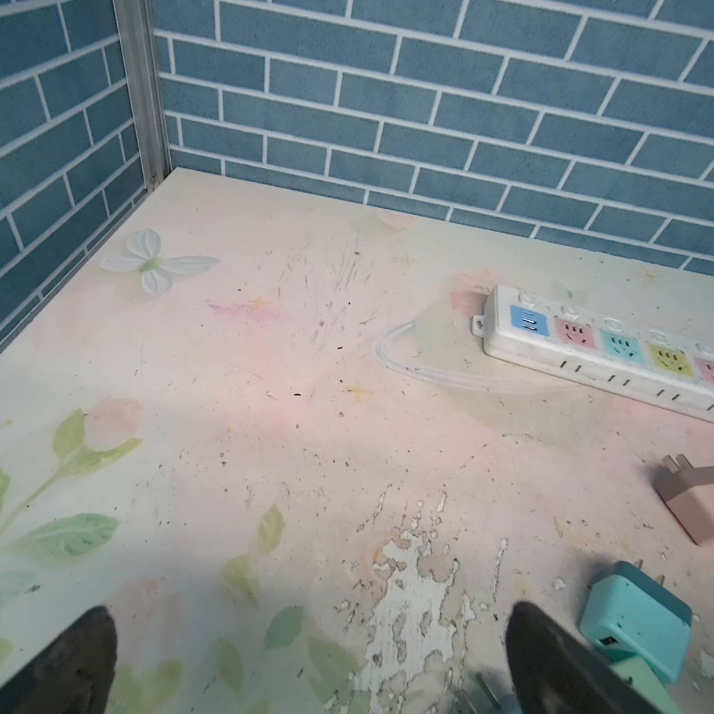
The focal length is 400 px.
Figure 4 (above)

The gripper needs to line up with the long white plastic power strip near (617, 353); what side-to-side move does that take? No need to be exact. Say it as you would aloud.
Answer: right two hundred seventy-four millimetres
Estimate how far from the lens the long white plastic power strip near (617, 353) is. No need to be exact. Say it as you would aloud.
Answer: three hundred fifty-four millimetres
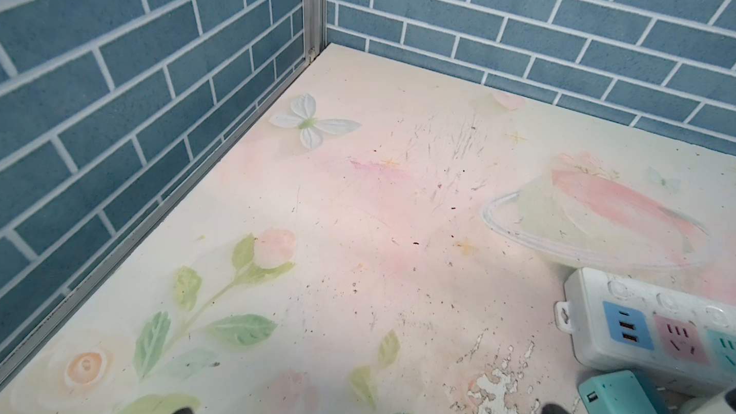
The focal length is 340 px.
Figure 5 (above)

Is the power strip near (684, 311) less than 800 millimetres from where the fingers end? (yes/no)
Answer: yes
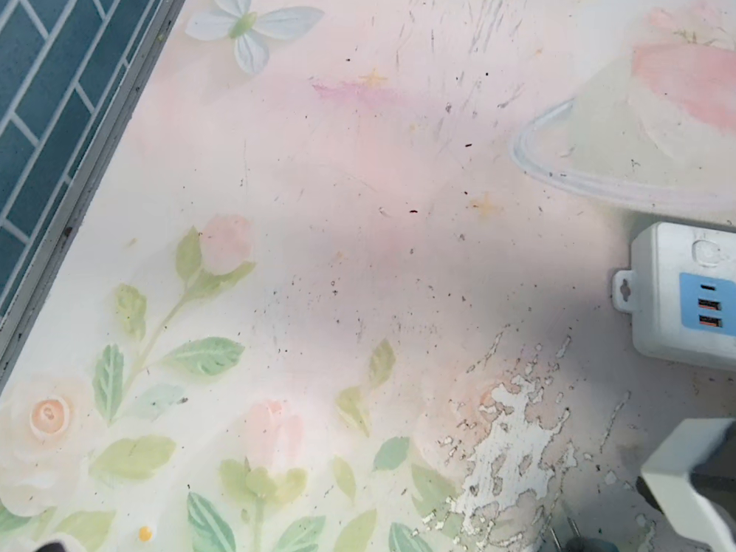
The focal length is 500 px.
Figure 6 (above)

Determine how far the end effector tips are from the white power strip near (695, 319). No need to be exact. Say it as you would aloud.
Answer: three hundred thirteen millimetres
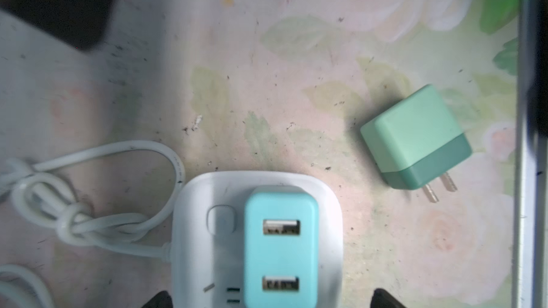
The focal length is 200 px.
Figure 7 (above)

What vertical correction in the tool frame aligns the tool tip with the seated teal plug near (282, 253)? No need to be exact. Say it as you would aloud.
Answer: up thirty-six millimetres
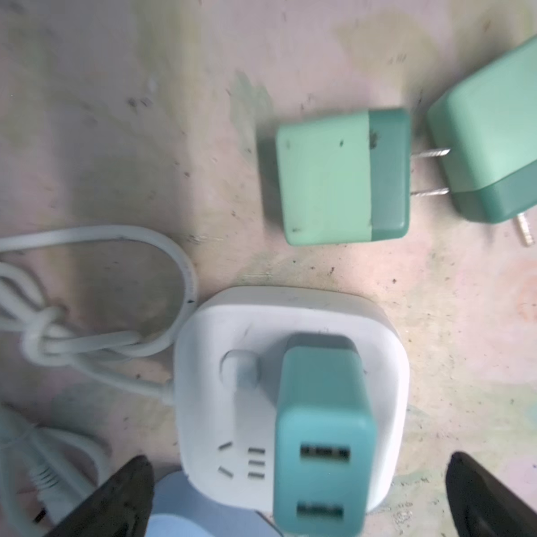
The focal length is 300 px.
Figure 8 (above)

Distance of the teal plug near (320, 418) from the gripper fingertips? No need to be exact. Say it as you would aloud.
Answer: thirty-one millimetres
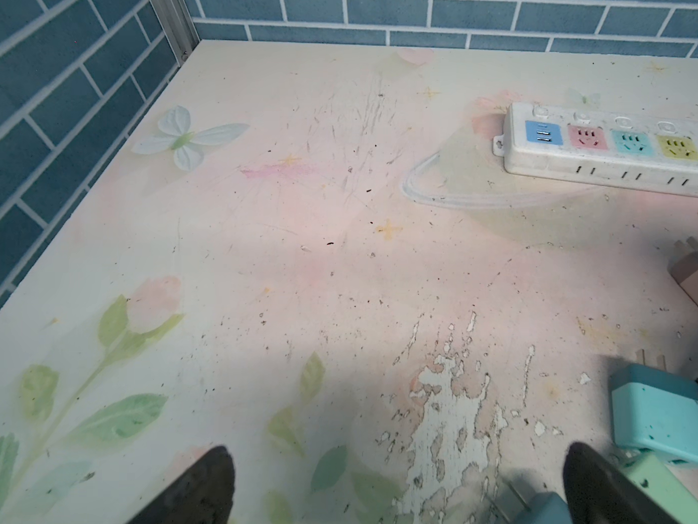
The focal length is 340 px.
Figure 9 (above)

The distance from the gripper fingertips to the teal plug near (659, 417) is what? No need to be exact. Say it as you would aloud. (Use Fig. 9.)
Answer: one hundred eighty millimetres
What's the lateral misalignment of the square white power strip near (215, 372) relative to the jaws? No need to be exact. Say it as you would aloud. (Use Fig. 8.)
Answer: left thirty-three millimetres
